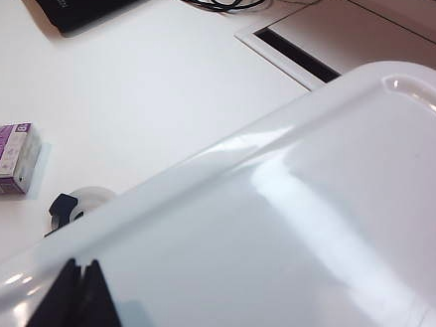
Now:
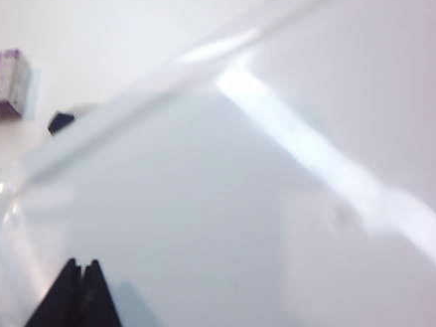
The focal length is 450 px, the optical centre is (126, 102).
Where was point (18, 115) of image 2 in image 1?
[21, 193]
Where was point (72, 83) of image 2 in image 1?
[80, 163]
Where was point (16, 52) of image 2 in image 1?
[28, 125]
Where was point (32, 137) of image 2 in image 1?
[33, 218]
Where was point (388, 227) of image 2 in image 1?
out of view
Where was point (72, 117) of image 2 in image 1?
[75, 200]
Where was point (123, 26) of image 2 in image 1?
[137, 107]
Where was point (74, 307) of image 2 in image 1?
on the gripper
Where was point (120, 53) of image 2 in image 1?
[131, 135]
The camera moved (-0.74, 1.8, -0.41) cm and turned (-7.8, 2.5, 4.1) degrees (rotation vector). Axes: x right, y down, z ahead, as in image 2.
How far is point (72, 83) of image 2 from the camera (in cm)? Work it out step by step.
Same point in image 1: (80, 163)
Lens distortion: small
With the camera's turn undone = (80, 163) rotated by (7.8, -2.5, -4.1) degrees = (63, 105)
Disparity in y = 105 − 83 = 22 px
Pixels from centre = 105 − 102 = 3 px
Depth = (focal length × move down − pixels from centre × move ahead) ÷ disparity = (450 × 1.8 − 3 × (-0.41)) ÷ 22 = (810 − (-1.23)) ÷ 22 = 811.23 ÷ 22 = 36.9 cm
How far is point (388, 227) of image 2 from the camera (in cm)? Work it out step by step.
Same point in image 1: out of view, so can't triangulate
Depth ≈ 21.6 cm
